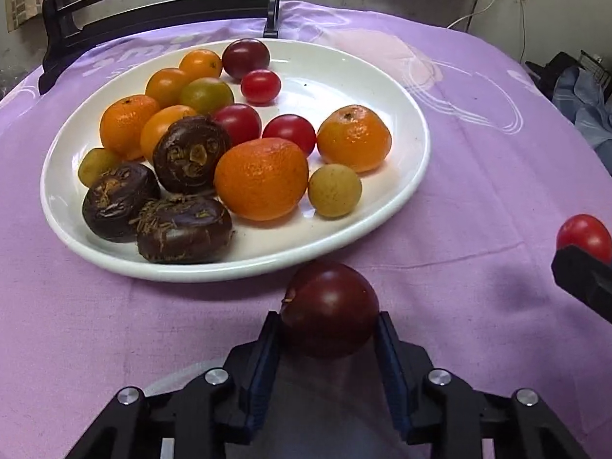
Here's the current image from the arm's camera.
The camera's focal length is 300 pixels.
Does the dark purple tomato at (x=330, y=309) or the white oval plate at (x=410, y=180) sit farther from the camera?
The white oval plate.
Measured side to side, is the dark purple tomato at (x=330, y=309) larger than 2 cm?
Yes.
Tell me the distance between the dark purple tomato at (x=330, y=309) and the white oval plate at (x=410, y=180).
Approx. 0.074 m.
